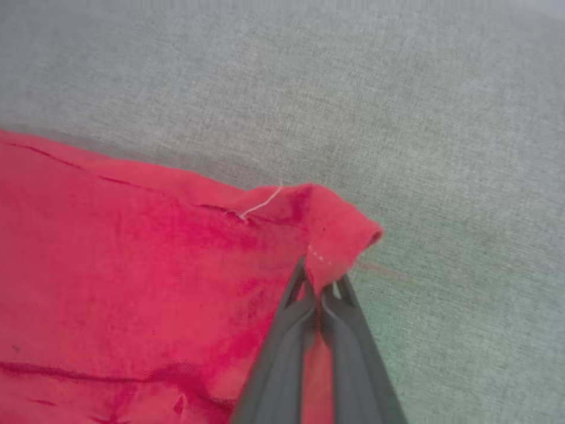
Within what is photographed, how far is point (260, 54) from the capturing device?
168 millimetres

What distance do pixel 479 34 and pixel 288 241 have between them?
0.563 ft

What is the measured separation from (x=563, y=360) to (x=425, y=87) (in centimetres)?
16.3

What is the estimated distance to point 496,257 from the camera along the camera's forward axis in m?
0.139

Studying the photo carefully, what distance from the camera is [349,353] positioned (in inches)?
2.54

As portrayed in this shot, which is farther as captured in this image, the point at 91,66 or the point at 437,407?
the point at 91,66

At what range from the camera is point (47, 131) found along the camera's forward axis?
0.170 m

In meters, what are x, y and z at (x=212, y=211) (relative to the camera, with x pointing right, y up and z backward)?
(-0.033, 0.000, -0.141)

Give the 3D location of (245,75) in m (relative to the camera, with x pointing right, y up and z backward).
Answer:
(-0.021, 0.077, -0.166)

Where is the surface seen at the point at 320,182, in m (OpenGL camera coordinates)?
(0.020, 0.015, -0.151)

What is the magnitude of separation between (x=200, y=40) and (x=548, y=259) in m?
0.228

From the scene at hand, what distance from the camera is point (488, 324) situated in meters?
0.135

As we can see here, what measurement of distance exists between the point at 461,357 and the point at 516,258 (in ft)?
0.192

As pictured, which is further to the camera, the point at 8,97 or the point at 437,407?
the point at 8,97

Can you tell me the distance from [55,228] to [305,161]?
0.127m

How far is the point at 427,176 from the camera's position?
0.148 metres

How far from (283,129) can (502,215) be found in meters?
0.126

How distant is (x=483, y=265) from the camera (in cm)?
13.9

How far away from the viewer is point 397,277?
5.58 inches

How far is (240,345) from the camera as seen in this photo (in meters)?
0.131
